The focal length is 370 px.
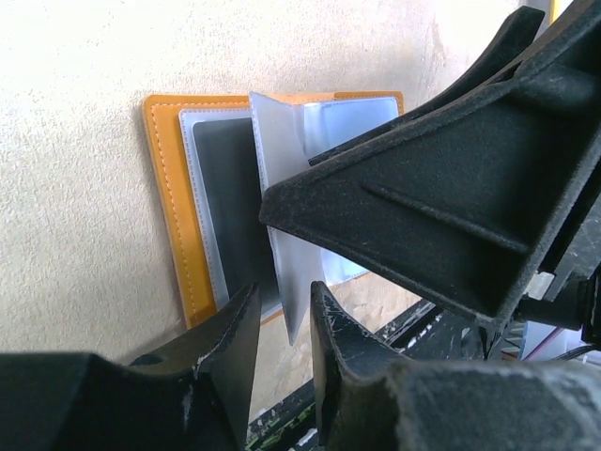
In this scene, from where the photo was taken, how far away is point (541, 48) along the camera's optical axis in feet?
0.278

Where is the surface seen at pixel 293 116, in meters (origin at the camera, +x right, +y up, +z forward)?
(-0.006, 0.053, 0.173)

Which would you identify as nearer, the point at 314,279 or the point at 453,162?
the point at 453,162

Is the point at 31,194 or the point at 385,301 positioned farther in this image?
the point at 385,301

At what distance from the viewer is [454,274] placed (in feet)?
0.355

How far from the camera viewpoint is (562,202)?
0.087m

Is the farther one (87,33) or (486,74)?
(486,74)

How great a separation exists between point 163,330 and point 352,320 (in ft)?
0.267

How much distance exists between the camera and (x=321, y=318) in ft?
0.331

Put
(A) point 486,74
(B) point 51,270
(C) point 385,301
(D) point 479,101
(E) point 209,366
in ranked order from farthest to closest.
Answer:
1. (C) point 385,301
2. (A) point 486,74
3. (B) point 51,270
4. (D) point 479,101
5. (E) point 209,366

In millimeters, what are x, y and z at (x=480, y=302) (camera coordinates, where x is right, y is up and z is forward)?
(50, -21, 104)

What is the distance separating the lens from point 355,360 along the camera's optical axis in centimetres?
7.3

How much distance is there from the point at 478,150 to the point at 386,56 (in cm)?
15.7

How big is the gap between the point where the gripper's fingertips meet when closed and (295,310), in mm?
11

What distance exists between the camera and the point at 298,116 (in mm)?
177

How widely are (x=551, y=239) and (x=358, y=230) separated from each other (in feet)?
0.168

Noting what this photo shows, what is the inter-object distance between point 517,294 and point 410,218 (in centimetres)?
3.5

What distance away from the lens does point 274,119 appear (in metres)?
0.148

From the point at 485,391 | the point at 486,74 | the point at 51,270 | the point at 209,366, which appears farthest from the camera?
the point at 486,74

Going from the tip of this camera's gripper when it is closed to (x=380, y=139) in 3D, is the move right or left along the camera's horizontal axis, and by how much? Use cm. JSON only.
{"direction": "right", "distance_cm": 3.0}

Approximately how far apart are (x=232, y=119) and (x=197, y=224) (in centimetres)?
4.5

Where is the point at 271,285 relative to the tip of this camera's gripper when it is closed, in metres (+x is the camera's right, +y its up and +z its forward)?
(-0.008, -0.002, 0.025)

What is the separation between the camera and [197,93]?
0.144 m

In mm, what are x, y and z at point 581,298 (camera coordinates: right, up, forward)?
(272, -68, 355)

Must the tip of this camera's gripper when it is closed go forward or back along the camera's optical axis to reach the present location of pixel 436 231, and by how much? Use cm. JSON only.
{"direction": "back", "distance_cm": 4.1}

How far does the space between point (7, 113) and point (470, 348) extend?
37.7 cm

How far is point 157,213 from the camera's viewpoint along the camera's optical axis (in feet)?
0.448
